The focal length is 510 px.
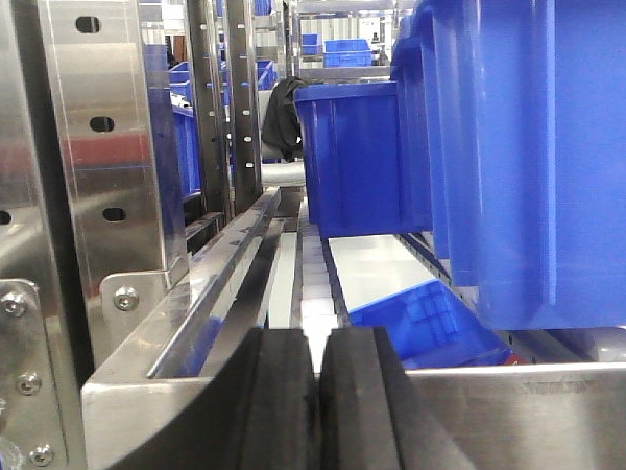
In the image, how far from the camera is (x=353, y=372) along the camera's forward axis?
9.1 cm

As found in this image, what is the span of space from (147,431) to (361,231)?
0.42m

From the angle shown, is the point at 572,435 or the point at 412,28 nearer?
the point at 572,435

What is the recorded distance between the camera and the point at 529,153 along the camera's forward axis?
0.24 metres

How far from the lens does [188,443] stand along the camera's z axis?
72 millimetres

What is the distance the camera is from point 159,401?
21.2cm

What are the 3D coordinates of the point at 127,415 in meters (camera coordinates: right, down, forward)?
(-0.075, 0.072, 0.213)

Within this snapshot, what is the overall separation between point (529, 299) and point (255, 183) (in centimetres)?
73.1

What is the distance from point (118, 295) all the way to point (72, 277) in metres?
0.03

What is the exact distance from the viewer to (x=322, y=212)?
1.995ft

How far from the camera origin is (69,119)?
267mm

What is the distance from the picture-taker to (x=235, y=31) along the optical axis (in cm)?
90.4

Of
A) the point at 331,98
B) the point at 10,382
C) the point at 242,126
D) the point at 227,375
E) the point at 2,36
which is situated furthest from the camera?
the point at 242,126

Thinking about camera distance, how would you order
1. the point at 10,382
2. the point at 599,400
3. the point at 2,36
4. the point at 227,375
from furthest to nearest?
1. the point at 10,382
2. the point at 2,36
3. the point at 599,400
4. the point at 227,375

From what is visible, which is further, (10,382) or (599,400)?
(10,382)

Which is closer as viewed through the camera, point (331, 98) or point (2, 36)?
point (2, 36)

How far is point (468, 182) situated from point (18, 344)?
0.861 feet

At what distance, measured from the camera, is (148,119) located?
0.27m

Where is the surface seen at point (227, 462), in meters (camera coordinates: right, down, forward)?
(-0.011, 0.029, 0.069)

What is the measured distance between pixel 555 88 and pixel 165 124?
0.657ft

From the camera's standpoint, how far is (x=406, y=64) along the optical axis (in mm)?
462

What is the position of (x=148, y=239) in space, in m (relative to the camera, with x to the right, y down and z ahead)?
(-0.093, 0.003, 0.293)

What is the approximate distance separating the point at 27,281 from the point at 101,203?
0.195ft
